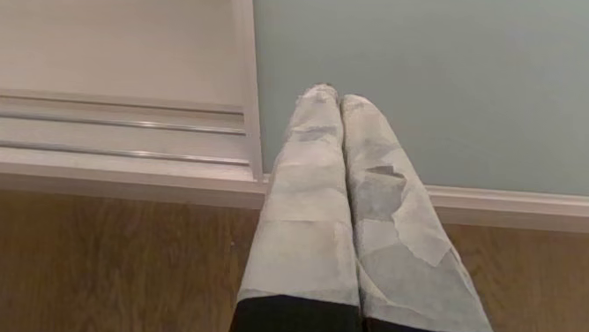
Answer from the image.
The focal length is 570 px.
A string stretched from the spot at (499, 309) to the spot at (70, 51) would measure 0.64 m.
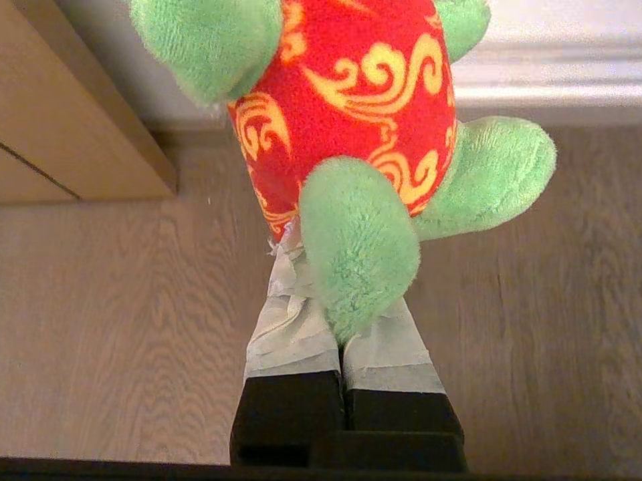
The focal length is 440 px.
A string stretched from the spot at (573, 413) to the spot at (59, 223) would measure 0.84 m.
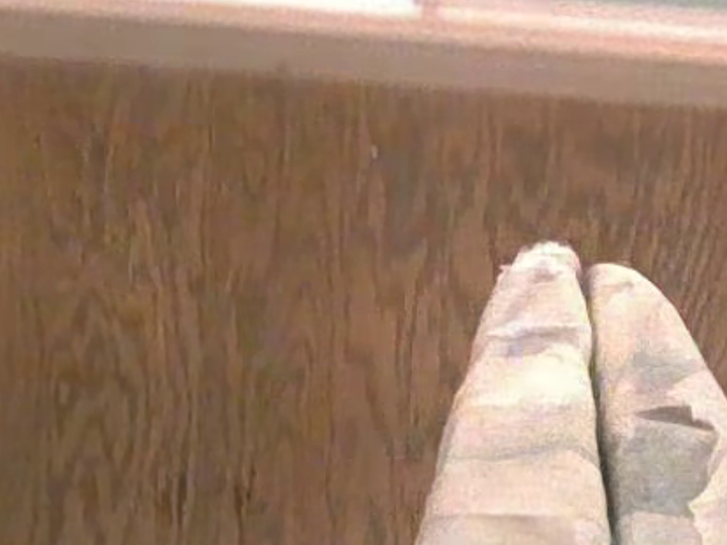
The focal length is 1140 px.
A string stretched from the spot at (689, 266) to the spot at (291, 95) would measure 0.27 m.
